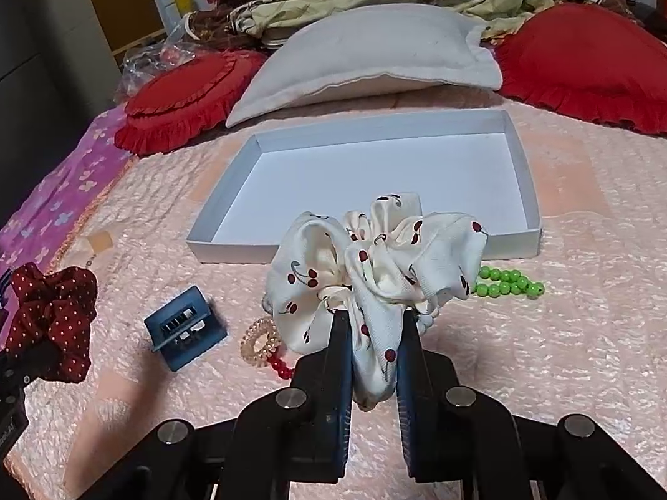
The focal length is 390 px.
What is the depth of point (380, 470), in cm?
20.8
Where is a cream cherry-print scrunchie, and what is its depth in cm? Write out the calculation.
Location: (376, 265)
Opposite edges: (296, 218), (431, 323)
Size in the image = sqrt((431 - 296)^2 + (323 - 218)^2) = 171 px
Real size ≈ 5.7 cm
Distance from the camera = focal length * real size / size in the image = 390 * 5.7 / 171 = 13.0 cm
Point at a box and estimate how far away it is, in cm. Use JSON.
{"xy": [462, 161], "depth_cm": 41.7}
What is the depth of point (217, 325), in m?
0.309
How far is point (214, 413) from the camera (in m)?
0.255
